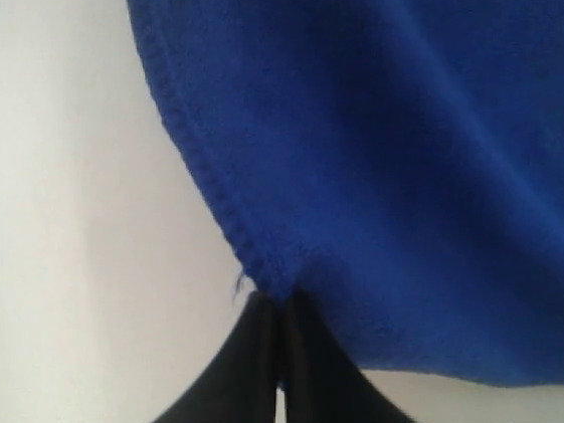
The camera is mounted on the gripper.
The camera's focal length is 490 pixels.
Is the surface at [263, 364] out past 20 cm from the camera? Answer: No
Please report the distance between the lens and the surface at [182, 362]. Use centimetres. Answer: 17.4 cm
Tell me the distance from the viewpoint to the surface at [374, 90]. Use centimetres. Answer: 16.2 cm
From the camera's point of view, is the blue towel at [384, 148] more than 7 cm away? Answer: Yes
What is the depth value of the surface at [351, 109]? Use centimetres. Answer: 16.3 cm
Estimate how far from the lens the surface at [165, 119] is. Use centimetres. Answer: 15.4 cm
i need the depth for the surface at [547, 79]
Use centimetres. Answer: 17.2 cm
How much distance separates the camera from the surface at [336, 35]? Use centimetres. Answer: 15.8 cm
